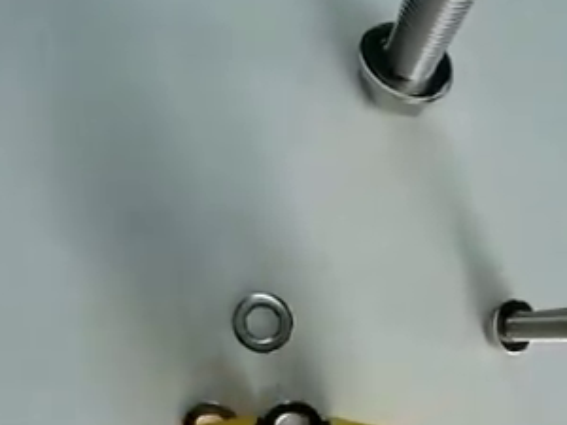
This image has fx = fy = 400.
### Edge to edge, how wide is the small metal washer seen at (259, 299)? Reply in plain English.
The true width of the small metal washer seen at (259, 299) is 1.9 cm.

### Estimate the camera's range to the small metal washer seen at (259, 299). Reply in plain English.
The small metal washer seen at (259, 299) has a depth from the camera of 13.2 cm.

